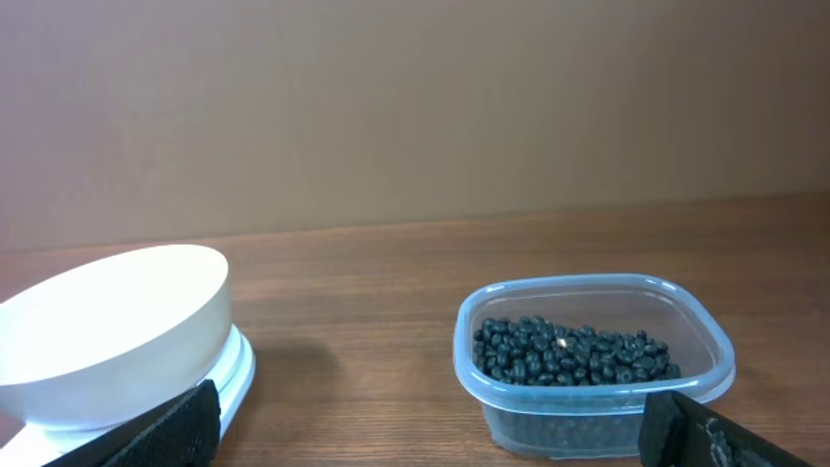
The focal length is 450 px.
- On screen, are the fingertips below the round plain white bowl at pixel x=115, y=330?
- yes
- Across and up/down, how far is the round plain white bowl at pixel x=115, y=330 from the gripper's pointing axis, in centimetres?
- left: 26.9 centimetres / down: 14.5 centimetres
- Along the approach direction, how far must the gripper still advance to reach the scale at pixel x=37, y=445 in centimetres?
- roughly 15.1 centimetres
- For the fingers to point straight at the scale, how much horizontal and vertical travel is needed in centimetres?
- left: 28.0 centimetres / down: 18.4 centimetres
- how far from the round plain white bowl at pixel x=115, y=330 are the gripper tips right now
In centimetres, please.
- roughly 38.4 centimetres
